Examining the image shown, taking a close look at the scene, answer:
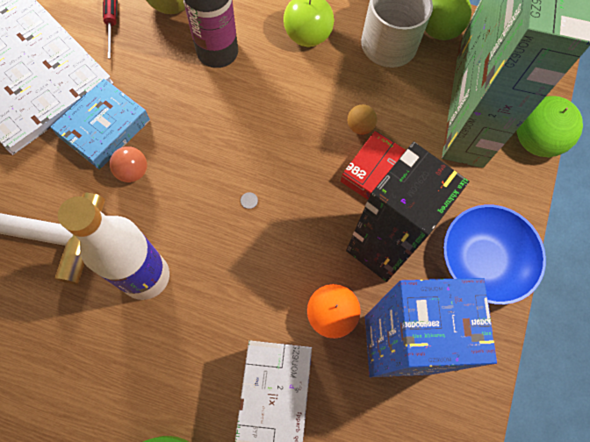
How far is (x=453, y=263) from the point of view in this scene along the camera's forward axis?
663 millimetres

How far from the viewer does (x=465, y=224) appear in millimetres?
676

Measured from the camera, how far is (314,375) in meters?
0.628

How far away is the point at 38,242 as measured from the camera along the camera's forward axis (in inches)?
26.45

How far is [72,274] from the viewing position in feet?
2.087

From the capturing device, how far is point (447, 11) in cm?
72.7

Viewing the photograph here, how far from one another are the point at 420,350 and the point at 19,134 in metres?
0.573

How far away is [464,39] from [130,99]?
18.55 inches

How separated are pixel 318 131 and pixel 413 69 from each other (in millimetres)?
174

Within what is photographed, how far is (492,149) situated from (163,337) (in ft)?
1.532

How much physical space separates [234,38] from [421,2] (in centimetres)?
26.1

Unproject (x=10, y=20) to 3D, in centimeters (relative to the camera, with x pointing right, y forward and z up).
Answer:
(-39.6, 75.6, 28.0)

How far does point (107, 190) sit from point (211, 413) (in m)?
0.309

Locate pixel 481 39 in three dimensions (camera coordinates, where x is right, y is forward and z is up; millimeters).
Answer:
(227, 641, 220)

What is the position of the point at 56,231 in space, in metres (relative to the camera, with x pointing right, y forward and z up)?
(-0.287, 0.650, -0.013)

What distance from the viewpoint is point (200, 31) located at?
68.7cm

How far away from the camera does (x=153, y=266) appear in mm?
583

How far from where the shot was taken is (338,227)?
68.7cm
